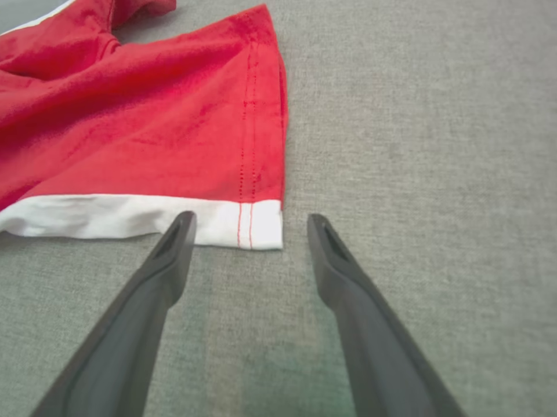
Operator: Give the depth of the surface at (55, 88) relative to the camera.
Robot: About 14.8 cm.
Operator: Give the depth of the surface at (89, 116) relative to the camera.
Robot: About 16.1 cm.
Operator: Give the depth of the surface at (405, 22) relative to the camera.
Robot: About 17.5 cm.
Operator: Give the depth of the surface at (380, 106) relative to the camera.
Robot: About 14.4 cm.
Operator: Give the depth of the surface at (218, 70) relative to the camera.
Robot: About 16.3 cm.
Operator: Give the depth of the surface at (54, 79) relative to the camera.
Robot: About 17.9 cm.
